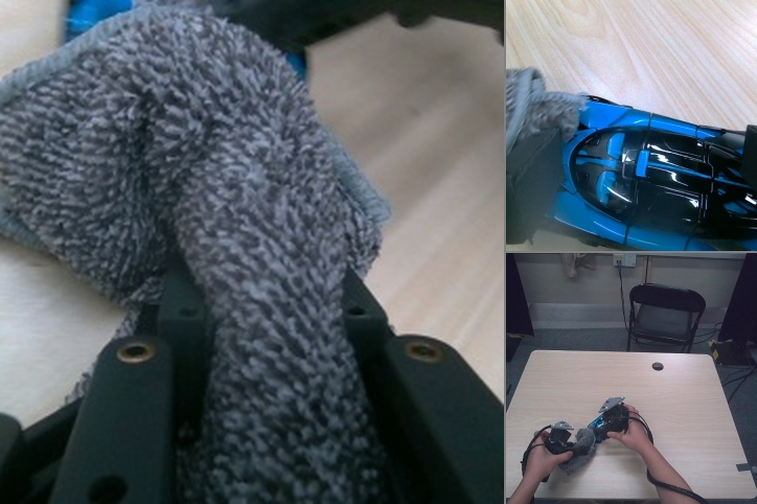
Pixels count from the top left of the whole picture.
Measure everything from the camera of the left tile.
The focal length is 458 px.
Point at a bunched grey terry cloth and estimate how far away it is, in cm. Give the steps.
Position in the image: (225, 198)
Edges: (53, 53), (381, 460)
Span in the image = √((381 − 53)² + (460 − 53)²) = 523 px
Real span ≈ 8.1 cm
Depth = focal length × real span / span in the image = 458 × 8.1 / 523 = 7.1 cm
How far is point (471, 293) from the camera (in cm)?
15.5
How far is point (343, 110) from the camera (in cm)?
16.4
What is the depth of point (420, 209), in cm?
16.1
